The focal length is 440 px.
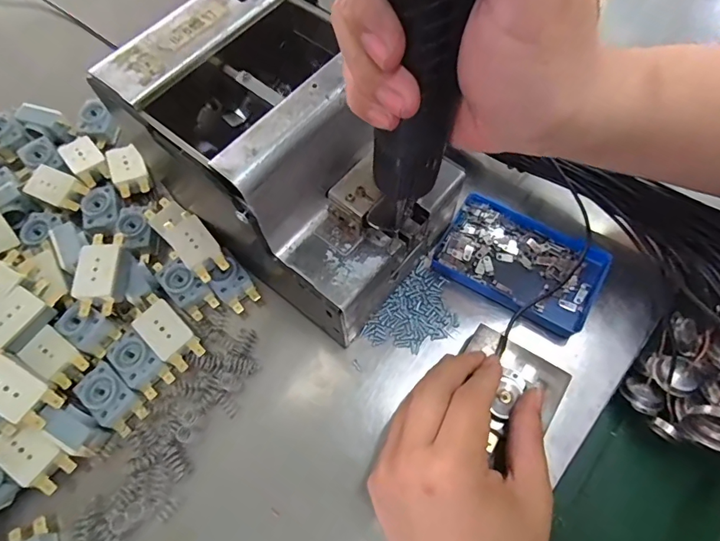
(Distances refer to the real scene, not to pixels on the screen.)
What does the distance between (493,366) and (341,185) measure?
0.450ft

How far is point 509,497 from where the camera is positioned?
8.28 inches

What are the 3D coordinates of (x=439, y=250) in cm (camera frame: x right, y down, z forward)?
(6.2, -1.5, 34.0)

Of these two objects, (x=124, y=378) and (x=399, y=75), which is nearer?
(x=399, y=75)

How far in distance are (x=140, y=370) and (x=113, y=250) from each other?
8.5 centimetres

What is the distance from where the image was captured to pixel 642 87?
0.177 m

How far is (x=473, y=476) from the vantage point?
0.672 ft

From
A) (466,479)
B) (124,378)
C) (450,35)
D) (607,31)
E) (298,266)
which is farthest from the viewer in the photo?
(607,31)

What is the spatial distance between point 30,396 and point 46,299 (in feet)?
0.234

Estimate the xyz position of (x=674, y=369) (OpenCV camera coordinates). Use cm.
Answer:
(21.0, 6.6, 29.4)

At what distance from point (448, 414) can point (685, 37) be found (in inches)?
24.88

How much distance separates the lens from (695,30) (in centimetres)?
56.0

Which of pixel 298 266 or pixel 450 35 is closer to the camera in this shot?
pixel 450 35

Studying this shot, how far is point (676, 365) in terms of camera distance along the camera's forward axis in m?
0.294

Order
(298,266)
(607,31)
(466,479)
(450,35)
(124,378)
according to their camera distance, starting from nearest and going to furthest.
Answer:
1. (450,35)
2. (466,479)
3. (298,266)
4. (124,378)
5. (607,31)

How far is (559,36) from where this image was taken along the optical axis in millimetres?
135

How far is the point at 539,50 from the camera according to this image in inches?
5.33

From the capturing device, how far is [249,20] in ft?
0.816

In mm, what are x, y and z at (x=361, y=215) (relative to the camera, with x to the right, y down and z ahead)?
(1, -30, 243)

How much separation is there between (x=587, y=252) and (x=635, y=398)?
10.6 centimetres

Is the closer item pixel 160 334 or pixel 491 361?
pixel 491 361

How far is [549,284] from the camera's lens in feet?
1.071

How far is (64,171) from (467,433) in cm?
36.9
